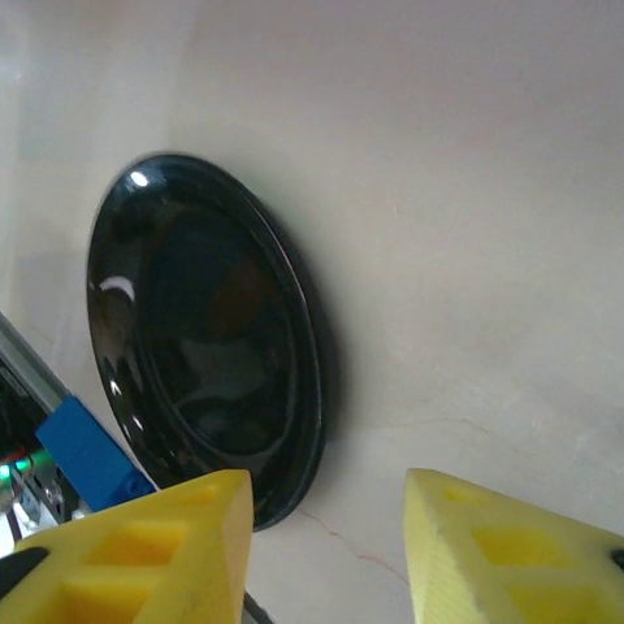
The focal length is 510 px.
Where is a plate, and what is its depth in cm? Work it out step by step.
Pixel: (207, 338)
Endpoints: (138, 160), (271, 526)
Size in the image = sqrt((271 - 138)**2 + (526 - 160)**2) = 389 px
Real size ~ 14.3 cm
Distance = focal length * real size / size in the image = 510 * 14.3 / 389 = 18.7 cm
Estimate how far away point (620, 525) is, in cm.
12.0
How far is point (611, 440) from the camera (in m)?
0.118
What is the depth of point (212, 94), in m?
0.185
